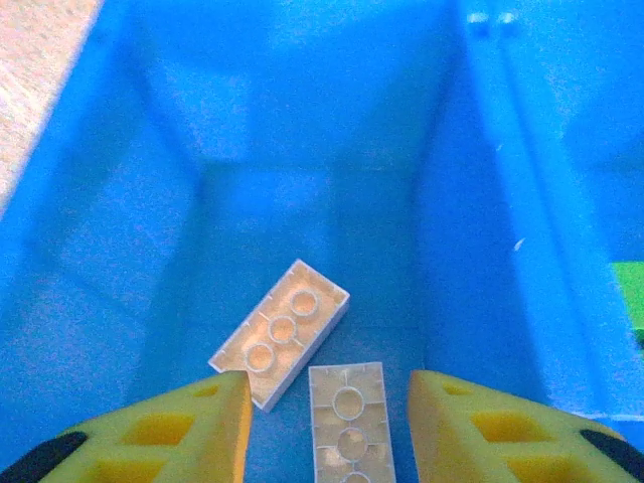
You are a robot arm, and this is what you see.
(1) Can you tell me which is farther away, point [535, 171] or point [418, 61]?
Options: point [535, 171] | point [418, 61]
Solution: point [418, 61]
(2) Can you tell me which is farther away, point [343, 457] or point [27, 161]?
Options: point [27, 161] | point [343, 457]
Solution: point [343, 457]
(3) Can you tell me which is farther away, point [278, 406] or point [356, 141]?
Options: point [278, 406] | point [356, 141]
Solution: point [356, 141]
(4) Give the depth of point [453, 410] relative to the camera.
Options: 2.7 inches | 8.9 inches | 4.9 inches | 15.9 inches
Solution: 2.7 inches
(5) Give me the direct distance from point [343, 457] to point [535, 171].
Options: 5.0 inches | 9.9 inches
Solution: 5.0 inches
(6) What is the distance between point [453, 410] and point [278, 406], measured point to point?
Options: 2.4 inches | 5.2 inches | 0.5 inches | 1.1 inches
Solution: 5.2 inches
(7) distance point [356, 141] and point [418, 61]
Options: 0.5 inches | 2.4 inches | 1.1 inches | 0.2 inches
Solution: 2.4 inches
